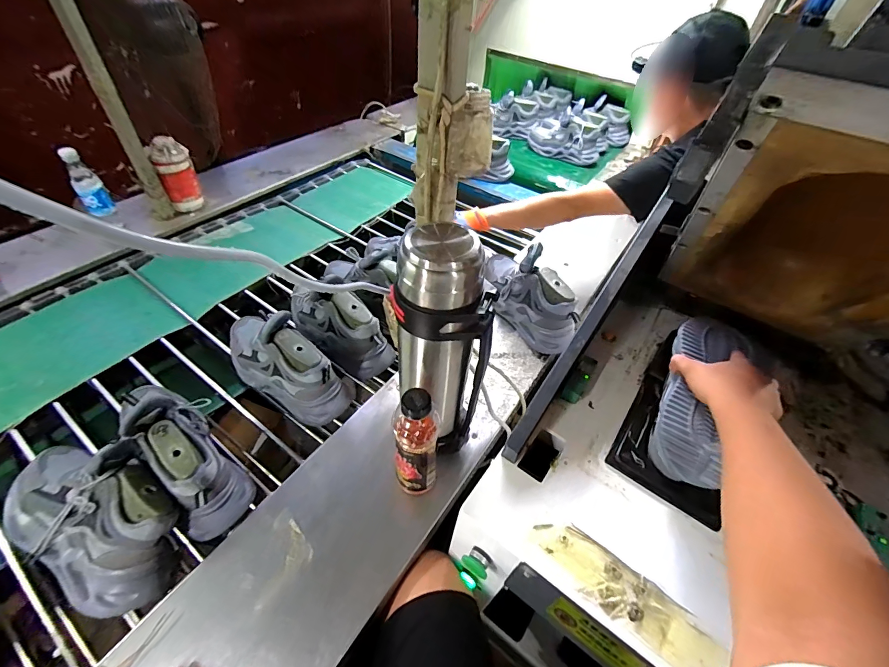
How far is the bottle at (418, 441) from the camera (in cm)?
57.5
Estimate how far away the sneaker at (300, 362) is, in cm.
73.7
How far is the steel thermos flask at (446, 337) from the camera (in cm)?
56.0
